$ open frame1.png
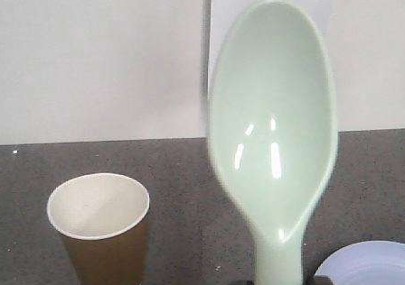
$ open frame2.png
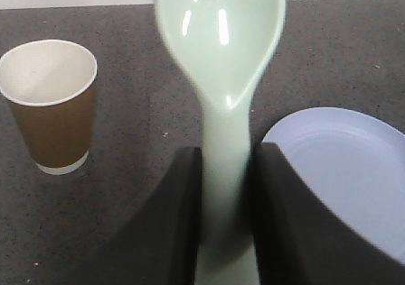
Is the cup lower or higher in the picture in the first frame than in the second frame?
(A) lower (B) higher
A

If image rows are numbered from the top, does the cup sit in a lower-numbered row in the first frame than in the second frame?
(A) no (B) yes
A

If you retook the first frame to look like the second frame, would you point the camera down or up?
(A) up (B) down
B

